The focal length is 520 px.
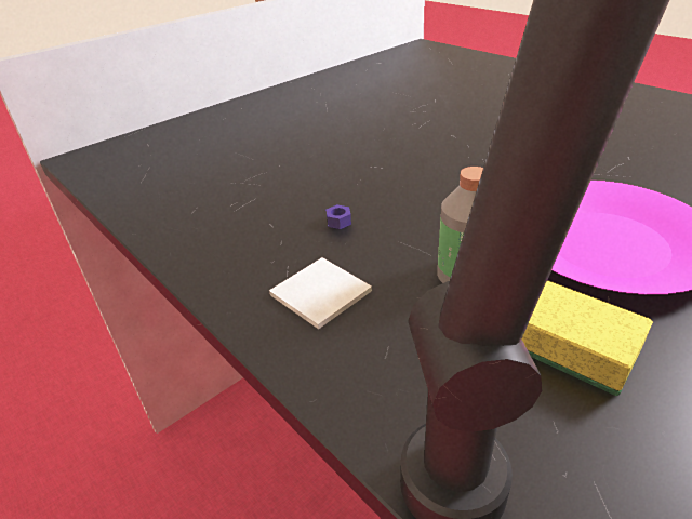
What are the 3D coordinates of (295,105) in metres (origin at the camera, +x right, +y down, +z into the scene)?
(-0.105, -0.323, 1.090)

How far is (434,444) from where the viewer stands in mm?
350

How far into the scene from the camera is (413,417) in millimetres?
458

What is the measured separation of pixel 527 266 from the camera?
248 mm

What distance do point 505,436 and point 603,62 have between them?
1.095 feet

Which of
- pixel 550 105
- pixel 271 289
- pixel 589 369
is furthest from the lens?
pixel 271 289

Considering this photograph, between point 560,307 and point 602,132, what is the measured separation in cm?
32.3

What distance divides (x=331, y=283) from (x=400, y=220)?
16.8 cm

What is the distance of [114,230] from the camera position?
73.4cm

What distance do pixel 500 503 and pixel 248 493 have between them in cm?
104.7

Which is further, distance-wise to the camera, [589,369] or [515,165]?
[589,369]

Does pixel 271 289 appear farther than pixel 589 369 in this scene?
Yes

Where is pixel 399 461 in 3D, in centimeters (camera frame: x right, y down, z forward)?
(4.4, 16.5, 42.6)

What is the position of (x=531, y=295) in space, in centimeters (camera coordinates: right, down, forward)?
(9.3, 1.8, 26.2)

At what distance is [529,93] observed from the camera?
0.691 ft

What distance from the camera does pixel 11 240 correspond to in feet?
7.361

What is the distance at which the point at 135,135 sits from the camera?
39.62 inches

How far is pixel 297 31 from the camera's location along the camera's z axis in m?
1.183

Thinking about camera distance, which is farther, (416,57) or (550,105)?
(416,57)

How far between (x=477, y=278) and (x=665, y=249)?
483 millimetres

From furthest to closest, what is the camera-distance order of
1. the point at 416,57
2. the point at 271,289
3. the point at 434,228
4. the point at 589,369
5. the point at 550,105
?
1. the point at 416,57
2. the point at 434,228
3. the point at 271,289
4. the point at 589,369
5. the point at 550,105

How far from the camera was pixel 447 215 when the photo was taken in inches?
21.63

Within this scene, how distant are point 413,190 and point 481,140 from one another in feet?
0.703
